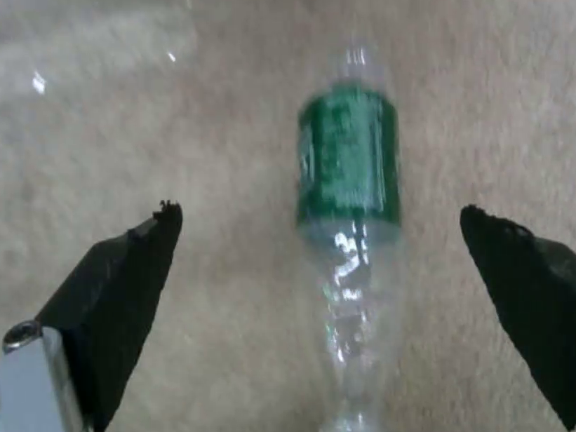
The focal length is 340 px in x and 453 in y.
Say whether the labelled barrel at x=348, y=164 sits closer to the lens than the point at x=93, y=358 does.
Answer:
No
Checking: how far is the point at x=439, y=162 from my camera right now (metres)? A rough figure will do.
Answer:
About 0.23 metres
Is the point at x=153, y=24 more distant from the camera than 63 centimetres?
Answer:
No
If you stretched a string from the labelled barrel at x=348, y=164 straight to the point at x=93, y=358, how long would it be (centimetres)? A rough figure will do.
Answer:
About 13 centimetres
